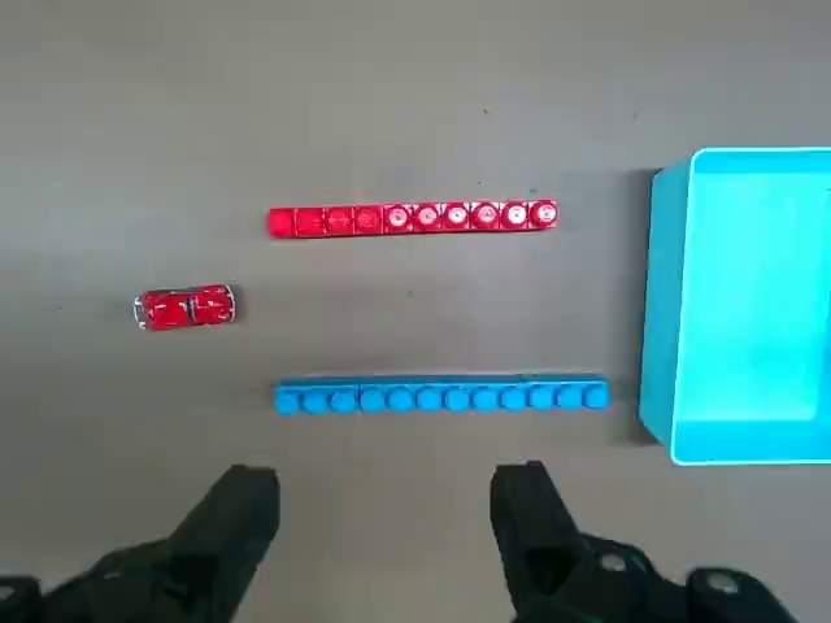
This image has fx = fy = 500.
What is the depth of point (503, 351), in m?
0.60
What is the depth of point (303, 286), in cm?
58.9
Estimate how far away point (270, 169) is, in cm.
56.9
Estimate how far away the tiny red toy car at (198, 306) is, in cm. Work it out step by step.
Physical span ≈ 12.0 cm
Opposite edges: (134, 312), (234, 303)
Span in pixels = sqrt((234 - 134)^2 + (312 - 303)^2) = 100 px
Distance = focal length * physical span / span in pixels = 500 * 12.0 / 100 = 60.0 cm
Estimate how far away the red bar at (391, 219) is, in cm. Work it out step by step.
Physical span ≈ 30.5 cm
Opposite edges: (267, 223), (557, 214)
Span in pixels = sqrt((557 - 267)^2 + (223 - 214)^2) = 290 px
Distance = focal length * physical span / span in pixels = 500 * 30.5 / 290 = 52.6 cm
